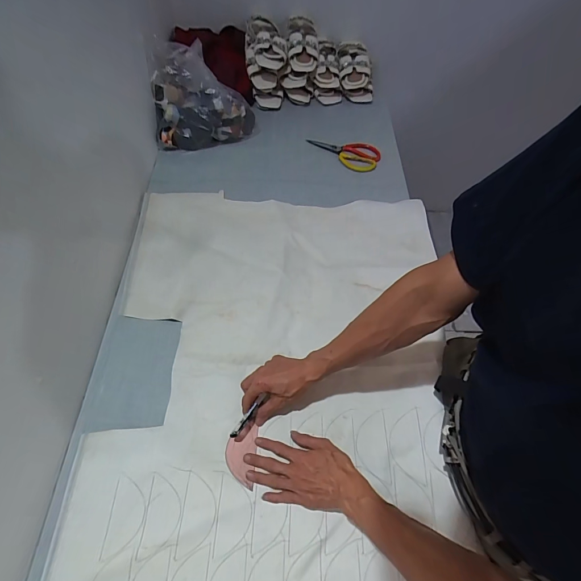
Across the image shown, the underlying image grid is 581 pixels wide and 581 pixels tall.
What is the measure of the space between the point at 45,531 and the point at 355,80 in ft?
4.203

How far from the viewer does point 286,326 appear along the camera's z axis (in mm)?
687

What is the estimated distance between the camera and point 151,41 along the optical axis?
2.656 feet

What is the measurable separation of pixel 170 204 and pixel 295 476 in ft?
2.190

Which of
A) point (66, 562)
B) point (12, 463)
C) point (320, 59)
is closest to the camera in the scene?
point (66, 562)

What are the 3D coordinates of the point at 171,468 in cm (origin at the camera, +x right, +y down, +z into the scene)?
(-20.0, 30.0, 55.8)

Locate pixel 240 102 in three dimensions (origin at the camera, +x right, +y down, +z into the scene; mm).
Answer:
(-136, -509, 897)

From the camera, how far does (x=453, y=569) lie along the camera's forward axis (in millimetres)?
319

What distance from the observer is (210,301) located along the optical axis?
70.4 cm

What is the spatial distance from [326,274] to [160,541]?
1.839 ft

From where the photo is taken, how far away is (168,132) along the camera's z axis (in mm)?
903

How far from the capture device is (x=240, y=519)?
1.727 ft

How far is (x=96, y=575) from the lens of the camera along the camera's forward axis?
19.23 inches

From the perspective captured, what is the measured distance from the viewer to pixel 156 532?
0.515 metres

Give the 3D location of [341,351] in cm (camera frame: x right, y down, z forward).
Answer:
(7.5, 9.0, 48.9)

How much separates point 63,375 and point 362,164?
2.825 ft

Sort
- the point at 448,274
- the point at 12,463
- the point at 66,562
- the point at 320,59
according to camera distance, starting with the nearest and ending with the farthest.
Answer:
the point at 448,274 < the point at 66,562 < the point at 12,463 < the point at 320,59

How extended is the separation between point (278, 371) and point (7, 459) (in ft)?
1.662

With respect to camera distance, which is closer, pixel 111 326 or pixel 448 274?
pixel 448 274

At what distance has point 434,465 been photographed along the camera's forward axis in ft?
1.747

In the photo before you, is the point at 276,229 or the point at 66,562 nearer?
the point at 66,562

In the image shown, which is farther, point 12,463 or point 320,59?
point 320,59

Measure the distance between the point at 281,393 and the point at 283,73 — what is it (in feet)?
2.954
